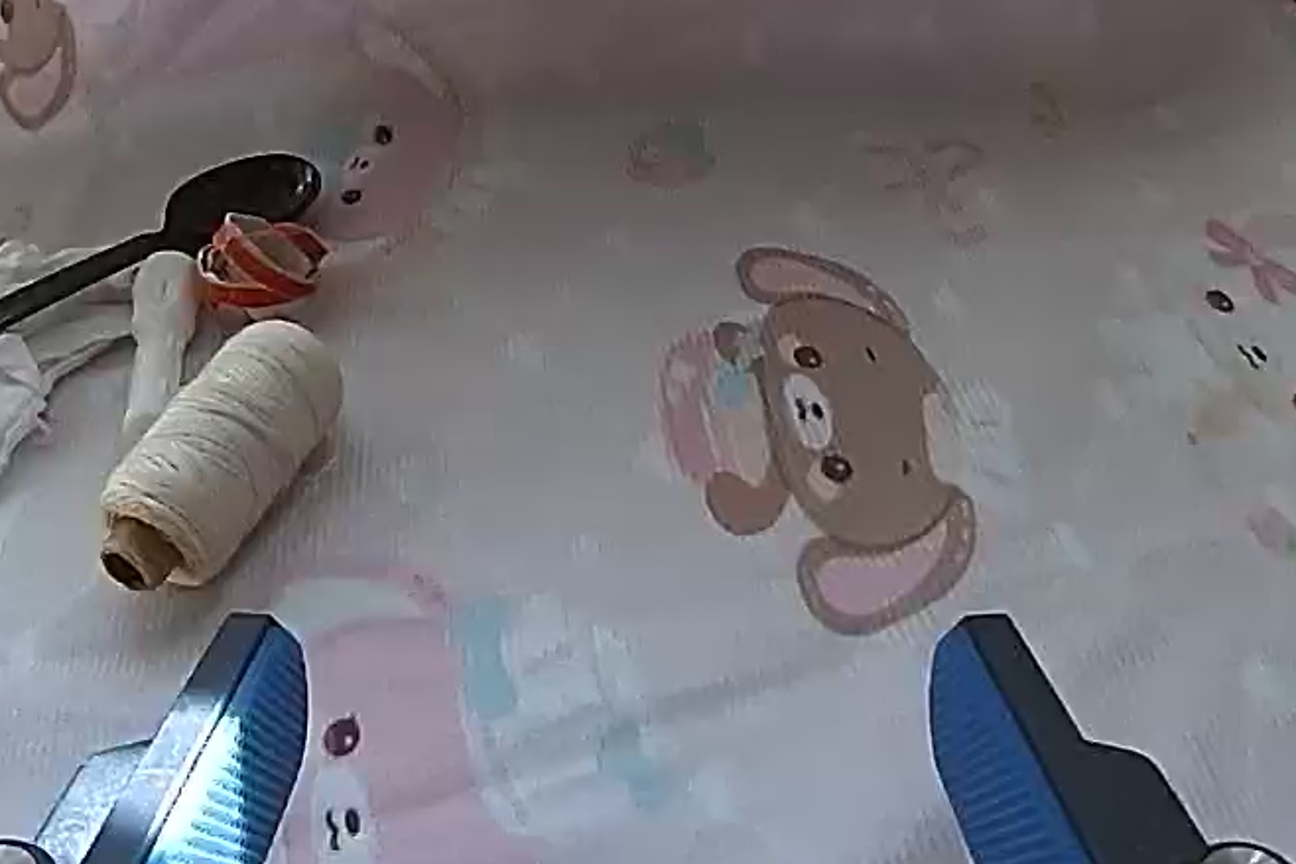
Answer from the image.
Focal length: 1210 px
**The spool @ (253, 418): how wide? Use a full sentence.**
Width-wise, the spool @ (253, 418) comes in at 2 centimetres.

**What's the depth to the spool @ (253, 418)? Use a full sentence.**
The spool @ (253, 418) appears at a camera distance of 19 centimetres.

